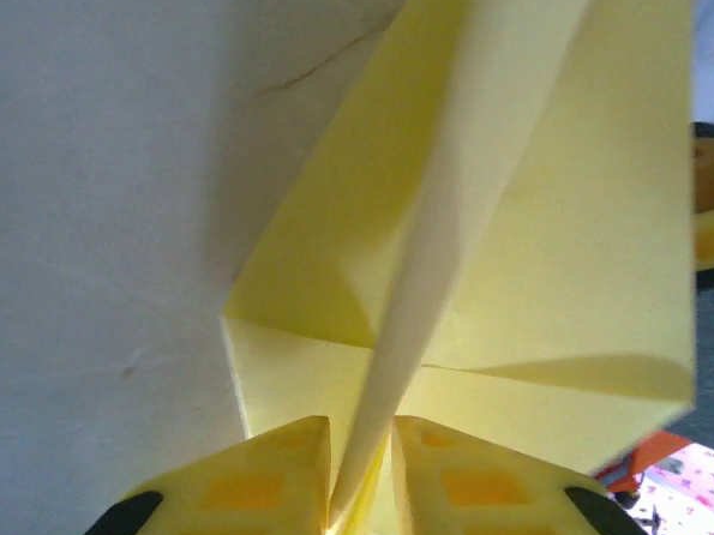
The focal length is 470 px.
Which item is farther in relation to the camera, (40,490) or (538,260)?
(538,260)

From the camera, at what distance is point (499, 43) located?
0.078 meters

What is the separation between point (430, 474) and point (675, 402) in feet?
0.210

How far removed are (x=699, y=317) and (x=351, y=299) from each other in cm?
7.0

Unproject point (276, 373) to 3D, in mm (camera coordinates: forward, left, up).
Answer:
(88, 15, -20)

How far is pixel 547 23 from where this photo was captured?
3.13 inches

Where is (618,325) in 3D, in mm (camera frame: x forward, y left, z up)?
(95, -53, -12)

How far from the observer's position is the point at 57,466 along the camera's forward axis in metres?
0.064

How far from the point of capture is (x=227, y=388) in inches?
3.24

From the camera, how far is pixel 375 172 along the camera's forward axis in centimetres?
7.9

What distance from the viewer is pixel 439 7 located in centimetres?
7.2

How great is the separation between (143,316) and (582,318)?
0.083 metres

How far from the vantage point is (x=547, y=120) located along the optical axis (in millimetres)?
89

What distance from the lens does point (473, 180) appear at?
0.293 ft

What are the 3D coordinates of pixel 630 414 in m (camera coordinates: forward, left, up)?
(0.102, -0.059, -0.032)

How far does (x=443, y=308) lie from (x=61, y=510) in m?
0.074

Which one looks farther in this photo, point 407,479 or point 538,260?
point 538,260

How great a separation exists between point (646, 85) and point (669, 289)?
1.55 inches

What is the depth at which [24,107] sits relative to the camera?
0.143 feet

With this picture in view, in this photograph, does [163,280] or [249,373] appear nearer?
[163,280]
